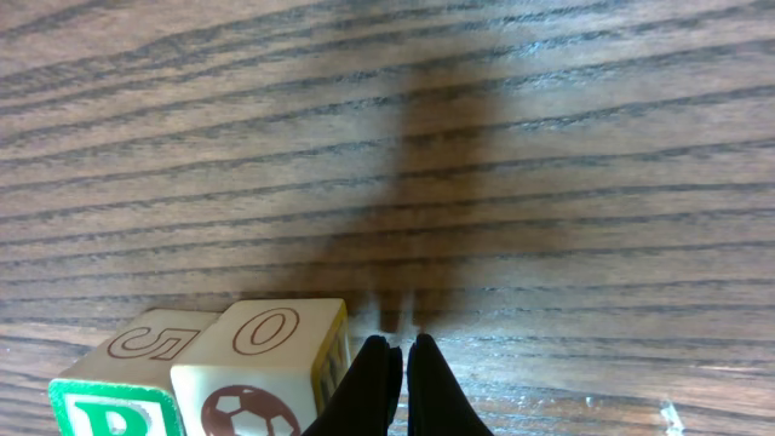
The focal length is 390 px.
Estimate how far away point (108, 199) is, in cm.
10.3
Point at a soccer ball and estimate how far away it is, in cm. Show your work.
Pixel: (244, 412)
Edge pixels: (202, 410), (290, 410)
Span in pixels = 290 - 202 = 88 px
Actual span ≈ 1.8 cm
Distance = focal length · actual span / span in pixels = 390 · 1.8 / 88 = 8.0 cm
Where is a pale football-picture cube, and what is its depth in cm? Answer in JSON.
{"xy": [259, 373], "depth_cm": 7.6}
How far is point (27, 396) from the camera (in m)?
0.129
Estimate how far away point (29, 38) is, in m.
0.094
